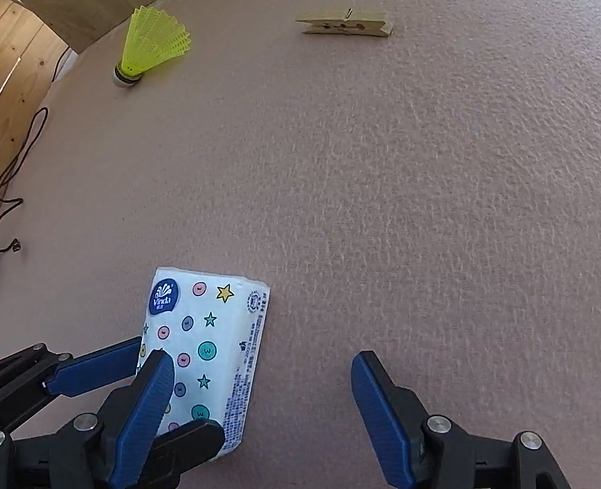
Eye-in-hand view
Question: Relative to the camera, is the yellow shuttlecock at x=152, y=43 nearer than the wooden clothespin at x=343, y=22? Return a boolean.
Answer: false

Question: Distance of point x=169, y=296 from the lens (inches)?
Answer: ~5.3 in

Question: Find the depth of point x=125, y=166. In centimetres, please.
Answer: ~22.8 cm

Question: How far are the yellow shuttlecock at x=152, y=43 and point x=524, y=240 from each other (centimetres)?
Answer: ~29.4 cm

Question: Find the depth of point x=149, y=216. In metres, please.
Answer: ~0.197 m

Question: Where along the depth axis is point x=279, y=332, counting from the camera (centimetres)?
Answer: ~14.0 cm

